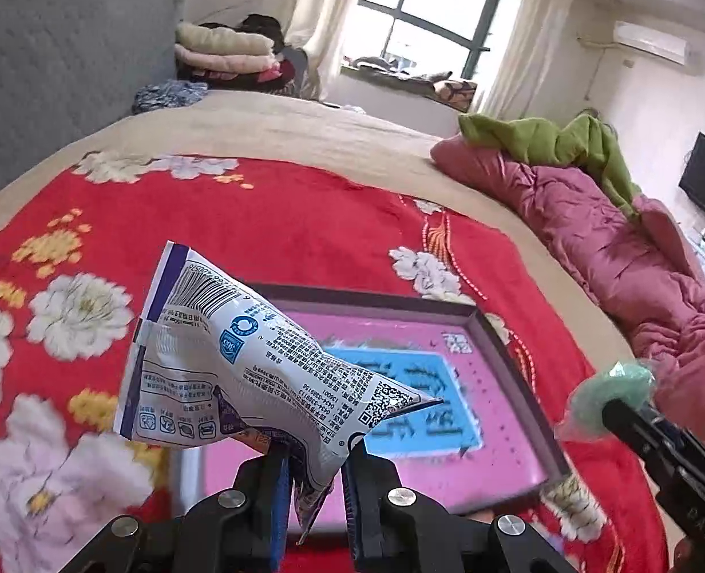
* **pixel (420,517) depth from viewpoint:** 2.5 inches.
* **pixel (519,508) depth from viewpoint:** 8.9 inches.
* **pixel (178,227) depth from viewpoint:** 15.6 inches.
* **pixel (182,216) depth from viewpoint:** 16.3 inches.
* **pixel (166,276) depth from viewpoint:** 4.4 inches.
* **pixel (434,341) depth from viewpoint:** 14.7 inches.
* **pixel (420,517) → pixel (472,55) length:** 159.4 inches.
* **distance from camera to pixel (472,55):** 117.2 inches.
